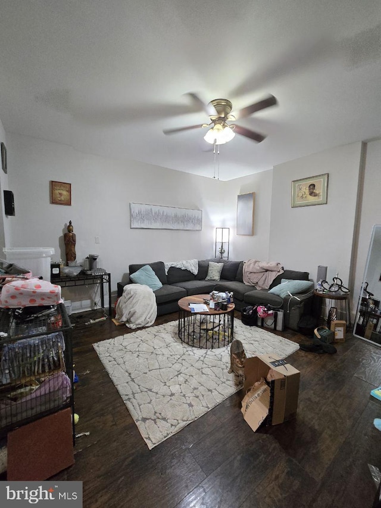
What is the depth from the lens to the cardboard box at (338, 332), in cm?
276.0
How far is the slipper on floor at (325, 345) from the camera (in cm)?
250.6
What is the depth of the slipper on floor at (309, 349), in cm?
251.4
